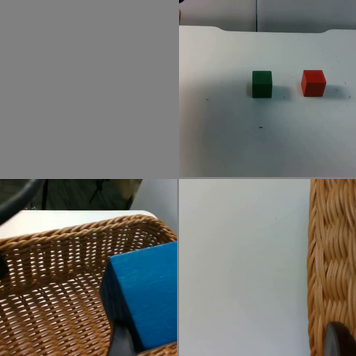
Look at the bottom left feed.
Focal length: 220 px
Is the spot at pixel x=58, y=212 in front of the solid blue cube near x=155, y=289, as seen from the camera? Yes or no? No
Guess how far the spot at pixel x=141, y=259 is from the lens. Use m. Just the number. 0.12
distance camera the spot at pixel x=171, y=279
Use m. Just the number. 0.12
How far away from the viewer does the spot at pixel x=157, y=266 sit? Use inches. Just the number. 5
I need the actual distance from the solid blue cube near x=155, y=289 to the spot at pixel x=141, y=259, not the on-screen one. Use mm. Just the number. 18
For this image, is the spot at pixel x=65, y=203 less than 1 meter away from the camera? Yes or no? No
